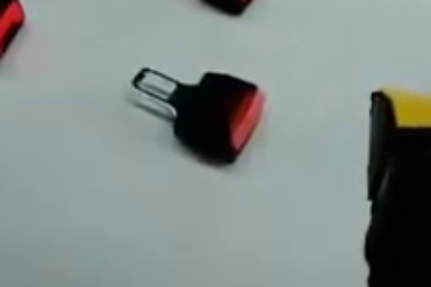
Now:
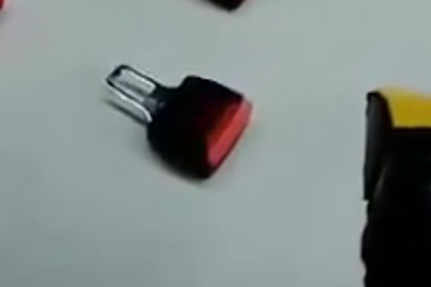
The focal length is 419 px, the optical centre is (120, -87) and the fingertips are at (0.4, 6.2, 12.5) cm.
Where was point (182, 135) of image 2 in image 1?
[205, 126]
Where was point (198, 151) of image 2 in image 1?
[223, 137]
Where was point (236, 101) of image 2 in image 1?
[251, 92]
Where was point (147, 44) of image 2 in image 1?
[163, 49]
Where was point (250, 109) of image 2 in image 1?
[263, 99]
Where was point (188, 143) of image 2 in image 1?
[212, 131]
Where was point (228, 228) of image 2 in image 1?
[248, 213]
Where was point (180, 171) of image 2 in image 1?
[206, 158]
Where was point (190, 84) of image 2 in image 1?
[209, 80]
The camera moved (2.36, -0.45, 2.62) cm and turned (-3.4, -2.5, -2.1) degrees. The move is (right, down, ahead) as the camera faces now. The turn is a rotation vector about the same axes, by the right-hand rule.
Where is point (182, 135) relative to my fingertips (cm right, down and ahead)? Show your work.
In image 1: (205, 126)
Lens distortion: noticeable, but triangulation still works here
Corrected for the turn = (205, 126) rotated by (3.4, 2.5, 2.1) degrees = (214, 101)
Shift in y = 101 - 135 = -34 px
Pixels from centre = 101 - (-87) = 188 px
Depth = (focal length · move down - pixels from centre · move ahead) / shift = (419 · (-0.45) - 188 · 2.62) / (-34) = (-188.55 - 492.56) / (-34) = -681.11 / (-34) = 20.0 cm
Right of the camera ≈ 3.3 cm
Down from the camera ≈ 11.8 cm
Offset = (right, down, depth) - fingertips = (3.3, 11.8, 20.0) - (0.4, 6.2, 12.5) = (2.9, 5.6, 7.5) cm
Between the fingers? no
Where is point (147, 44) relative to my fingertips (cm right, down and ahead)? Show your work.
In image 1: (163, 49)
Lens distortion: small
Corrected for the turn = (163, 49) rotated by (3.4, 2.5, 2.1) degrees = (176, 24)
Shift in x = 176 - 147 = 29 px
Pixels from centre = 176 - 120 = 56 px
Depth = (focal length · move right - pixels from centre · move ahead) / shift = (419 · 2.36 - 56 · 2.62) / 29 = (988.84 - 146.72) / 29 = 842.12 / 29 = 29.0 cm
Right of the camera ≈ 1.9 cm
Down from the camera ≈ 9.4 cm
Offset = (right, down, depth) - fingertips = (1.9, 9.4, 29.0) - (0.4, 6.2, 12.5) = (1.5, 3.2, 16.5) cm
Between the fingers? no
